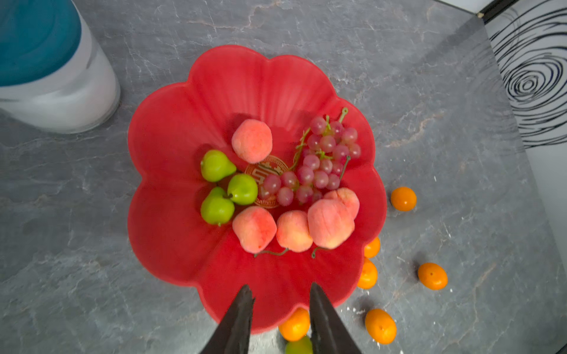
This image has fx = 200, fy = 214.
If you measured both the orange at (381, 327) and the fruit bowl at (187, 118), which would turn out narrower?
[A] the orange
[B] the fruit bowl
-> A
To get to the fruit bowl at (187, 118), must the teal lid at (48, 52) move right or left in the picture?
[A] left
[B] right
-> B
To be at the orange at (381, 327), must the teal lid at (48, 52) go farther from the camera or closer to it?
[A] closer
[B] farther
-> B
